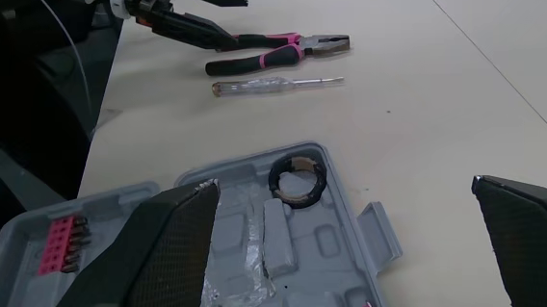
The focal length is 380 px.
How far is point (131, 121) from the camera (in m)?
0.390
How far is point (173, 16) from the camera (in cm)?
36.5
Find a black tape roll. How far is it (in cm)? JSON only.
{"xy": [292, 163], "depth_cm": 30.7}
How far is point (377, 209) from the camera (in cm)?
25.2
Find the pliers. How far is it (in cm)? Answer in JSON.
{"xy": [290, 46], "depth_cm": 41.9}
